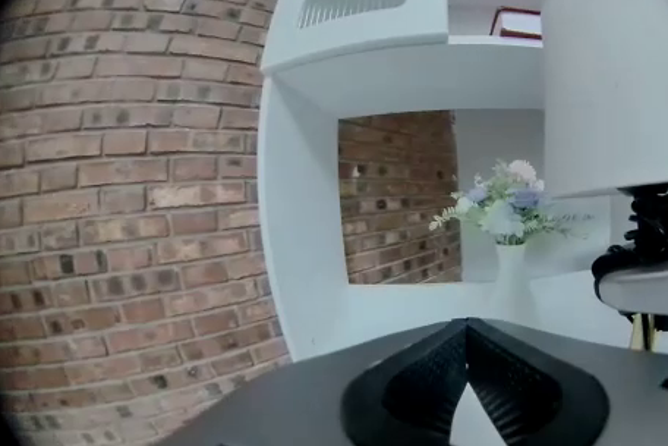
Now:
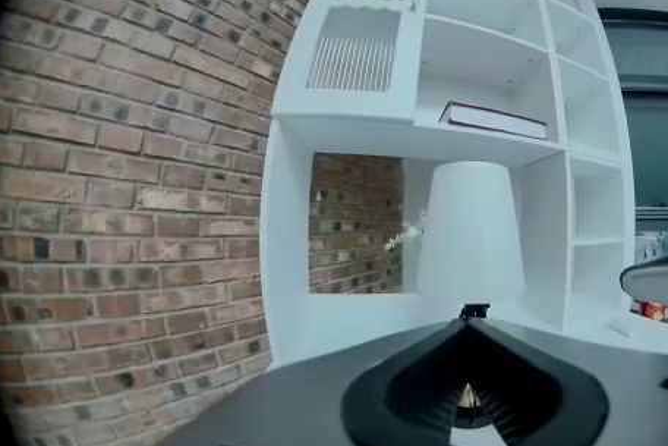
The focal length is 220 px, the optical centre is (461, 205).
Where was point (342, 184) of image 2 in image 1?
[382, 156]
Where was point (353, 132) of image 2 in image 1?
[370, 76]
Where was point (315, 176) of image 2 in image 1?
[347, 149]
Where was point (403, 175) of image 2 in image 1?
[455, 141]
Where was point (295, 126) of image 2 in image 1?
[297, 83]
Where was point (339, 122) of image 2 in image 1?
[344, 61]
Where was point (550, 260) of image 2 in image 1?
hidden
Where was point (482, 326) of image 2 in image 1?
on the gripper
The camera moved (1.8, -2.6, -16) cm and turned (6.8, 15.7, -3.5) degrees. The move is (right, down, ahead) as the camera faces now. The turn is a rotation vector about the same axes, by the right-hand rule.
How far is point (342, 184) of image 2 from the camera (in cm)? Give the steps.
Same point in image 1: (382, 156)
Lens distortion: too large to triangulate
Depth: about 79.4 cm
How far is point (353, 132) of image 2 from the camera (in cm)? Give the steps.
Same point in image 1: (370, 76)
Lens distortion: too large to triangulate
Depth: about 45.3 cm
